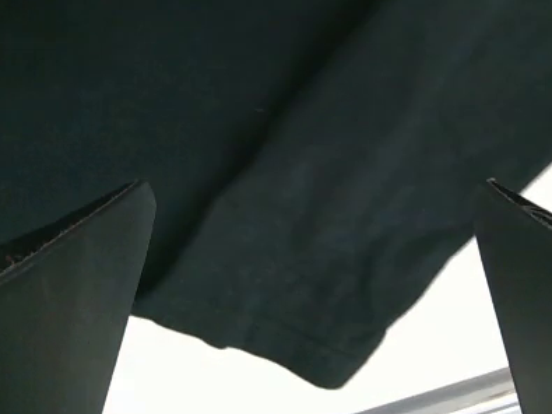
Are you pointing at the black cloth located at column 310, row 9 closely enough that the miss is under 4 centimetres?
yep
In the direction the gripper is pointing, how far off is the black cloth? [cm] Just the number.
5.9
